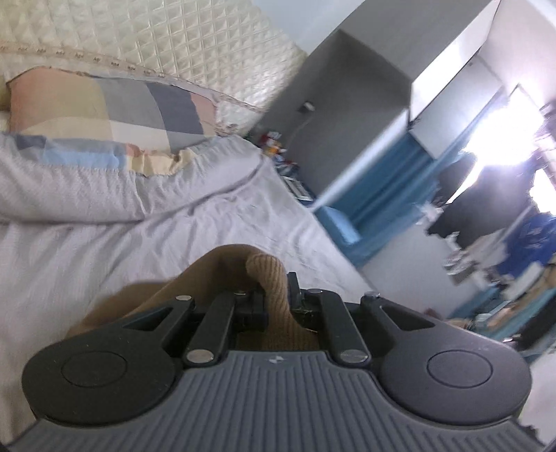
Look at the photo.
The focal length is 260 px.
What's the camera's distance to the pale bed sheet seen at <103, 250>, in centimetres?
Roughly 35.2 centimetres from the viewpoint.
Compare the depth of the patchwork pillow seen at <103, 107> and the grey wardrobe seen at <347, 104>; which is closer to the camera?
The patchwork pillow is in front.
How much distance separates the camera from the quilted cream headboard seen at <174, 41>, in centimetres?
Close to 58.3 centimetres.
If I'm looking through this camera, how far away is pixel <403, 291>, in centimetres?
Around 227.7 centimetres.
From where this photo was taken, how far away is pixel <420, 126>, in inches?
That's 73.7 inches.
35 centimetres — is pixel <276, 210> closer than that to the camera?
No
